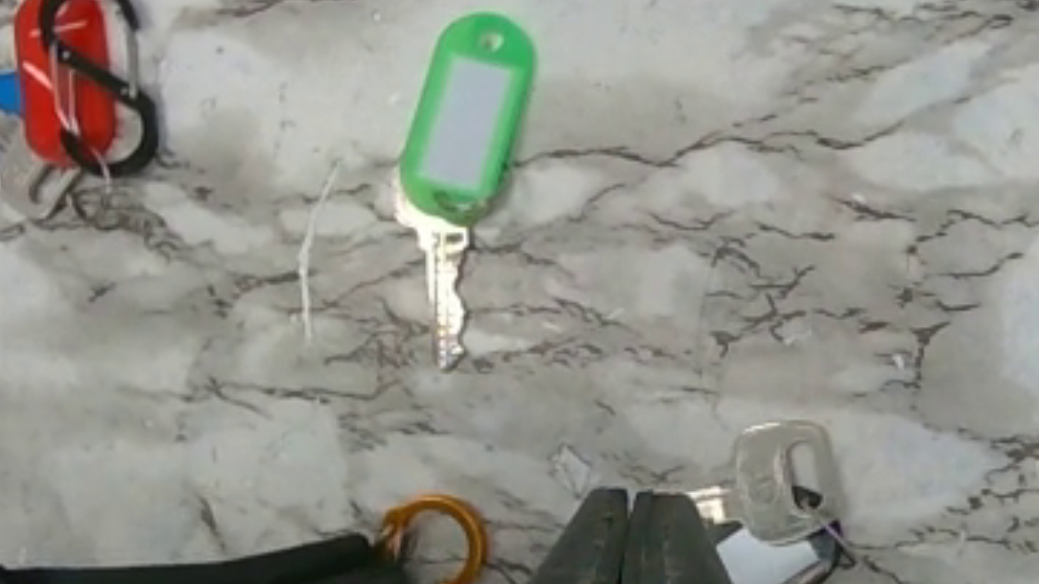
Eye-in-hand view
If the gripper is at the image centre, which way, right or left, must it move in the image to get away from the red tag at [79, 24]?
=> right
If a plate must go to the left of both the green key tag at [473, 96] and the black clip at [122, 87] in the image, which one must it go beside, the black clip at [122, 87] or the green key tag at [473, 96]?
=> the black clip
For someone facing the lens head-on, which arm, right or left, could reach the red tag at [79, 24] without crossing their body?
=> right
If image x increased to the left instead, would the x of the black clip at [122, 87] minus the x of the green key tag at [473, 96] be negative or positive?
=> positive
